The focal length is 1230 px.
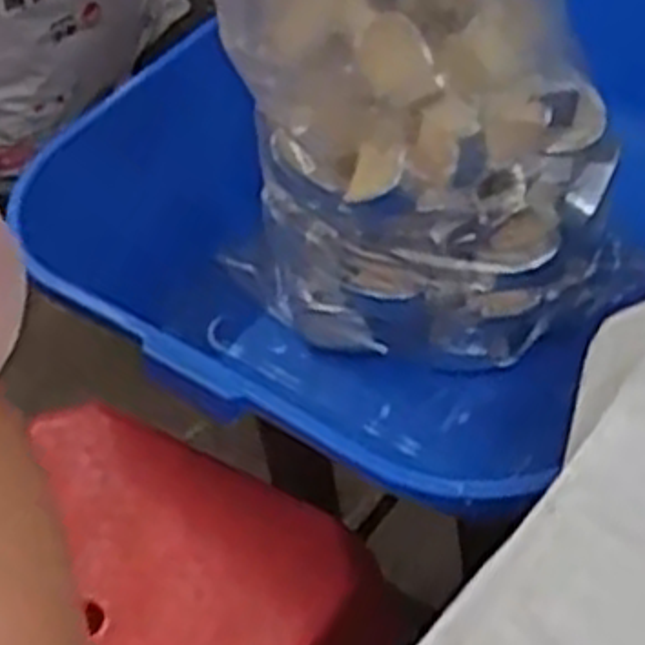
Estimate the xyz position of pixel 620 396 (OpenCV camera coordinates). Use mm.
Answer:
(154, 38, 639)

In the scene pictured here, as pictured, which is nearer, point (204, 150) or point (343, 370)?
point (343, 370)

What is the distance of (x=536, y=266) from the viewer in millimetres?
854

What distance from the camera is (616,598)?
0.56 m

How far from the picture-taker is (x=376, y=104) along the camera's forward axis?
31.97 inches

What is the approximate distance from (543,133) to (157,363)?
0.945 feet

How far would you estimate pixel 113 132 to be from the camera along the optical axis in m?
1.13

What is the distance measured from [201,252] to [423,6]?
0.36m

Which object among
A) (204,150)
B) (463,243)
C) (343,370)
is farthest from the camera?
(204,150)

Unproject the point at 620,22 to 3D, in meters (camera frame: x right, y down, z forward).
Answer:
(0.278, -0.279, 1.125)

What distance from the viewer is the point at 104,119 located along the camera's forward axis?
1137mm

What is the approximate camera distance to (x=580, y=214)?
2.864 feet

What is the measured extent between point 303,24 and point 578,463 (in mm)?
423

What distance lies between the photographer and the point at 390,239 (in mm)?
861

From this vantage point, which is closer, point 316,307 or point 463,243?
point 463,243

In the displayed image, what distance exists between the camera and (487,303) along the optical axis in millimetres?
900

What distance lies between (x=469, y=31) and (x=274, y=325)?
1.048 ft

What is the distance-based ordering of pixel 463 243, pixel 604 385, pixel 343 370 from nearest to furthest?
pixel 604 385, pixel 463 243, pixel 343 370

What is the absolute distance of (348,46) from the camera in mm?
803

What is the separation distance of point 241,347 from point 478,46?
1.131 ft

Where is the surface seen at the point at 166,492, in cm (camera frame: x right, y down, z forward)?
(-10.8, 11.7, 87.4)

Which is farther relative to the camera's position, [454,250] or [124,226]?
[124,226]

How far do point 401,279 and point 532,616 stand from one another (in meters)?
0.39
